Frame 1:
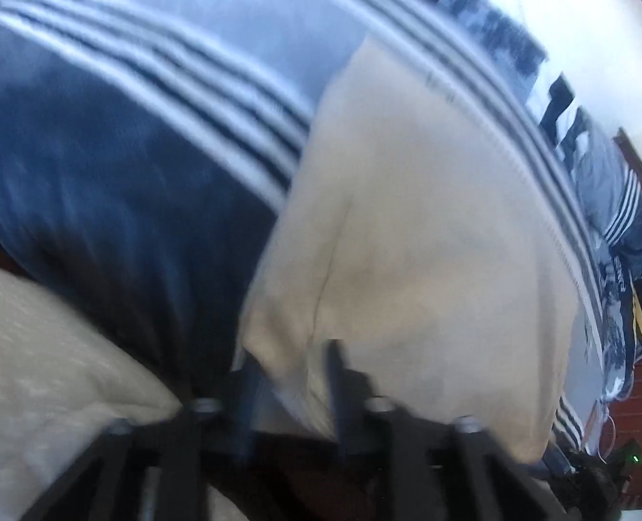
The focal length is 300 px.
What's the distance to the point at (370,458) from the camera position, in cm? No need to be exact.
6
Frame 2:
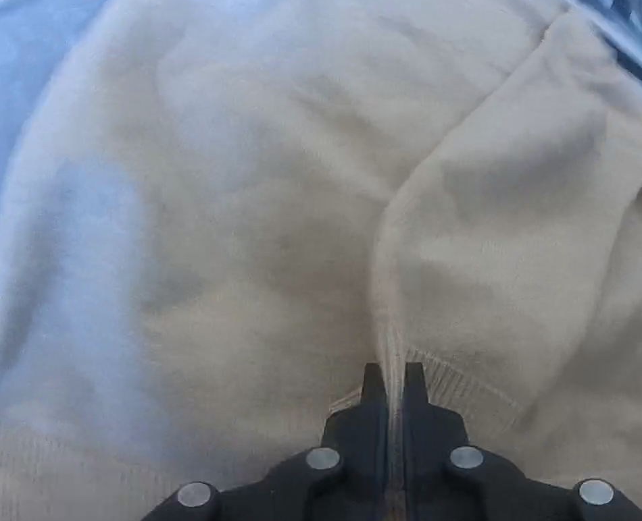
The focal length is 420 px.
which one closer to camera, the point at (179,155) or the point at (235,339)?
point at (235,339)
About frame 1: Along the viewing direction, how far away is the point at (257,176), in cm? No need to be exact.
17
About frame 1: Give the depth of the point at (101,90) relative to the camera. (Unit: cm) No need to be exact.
13
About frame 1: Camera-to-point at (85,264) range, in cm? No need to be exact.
11
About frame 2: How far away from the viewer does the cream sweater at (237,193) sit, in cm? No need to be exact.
19
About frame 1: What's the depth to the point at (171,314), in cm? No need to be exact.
13
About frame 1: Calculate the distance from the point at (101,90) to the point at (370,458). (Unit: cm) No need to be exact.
24
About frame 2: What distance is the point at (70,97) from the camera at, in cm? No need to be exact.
18
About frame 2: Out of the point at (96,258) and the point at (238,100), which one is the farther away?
point at (238,100)
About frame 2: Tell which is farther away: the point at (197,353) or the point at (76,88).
point at (76,88)
